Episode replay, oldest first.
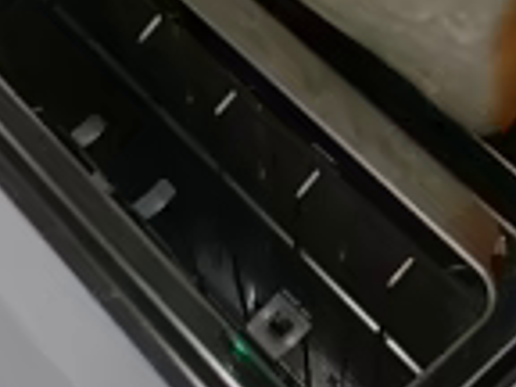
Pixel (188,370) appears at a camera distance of 172mm.
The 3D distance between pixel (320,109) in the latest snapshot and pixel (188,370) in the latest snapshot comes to 54mm.
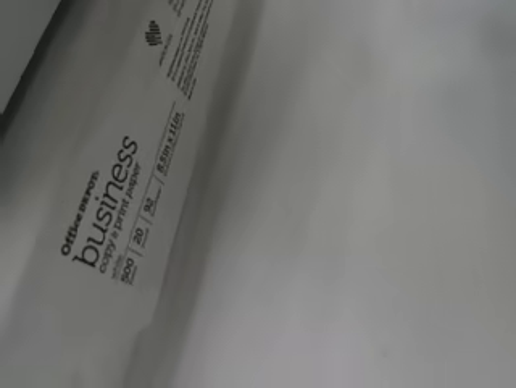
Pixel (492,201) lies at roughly 143mm from the camera.
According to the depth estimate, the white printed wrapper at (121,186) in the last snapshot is 144mm from the camera.
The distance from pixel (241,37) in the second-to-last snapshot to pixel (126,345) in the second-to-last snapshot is 65mm.
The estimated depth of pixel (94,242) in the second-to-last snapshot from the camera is 184mm.
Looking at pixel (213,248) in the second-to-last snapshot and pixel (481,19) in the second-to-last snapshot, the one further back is pixel (213,248) in the second-to-last snapshot.
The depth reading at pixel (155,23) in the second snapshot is 154mm.
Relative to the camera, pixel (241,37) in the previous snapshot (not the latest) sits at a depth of 207mm.
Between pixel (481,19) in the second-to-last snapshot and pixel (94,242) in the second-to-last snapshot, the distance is 77mm.
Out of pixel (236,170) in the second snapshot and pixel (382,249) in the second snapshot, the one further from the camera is pixel (236,170) in the second snapshot.
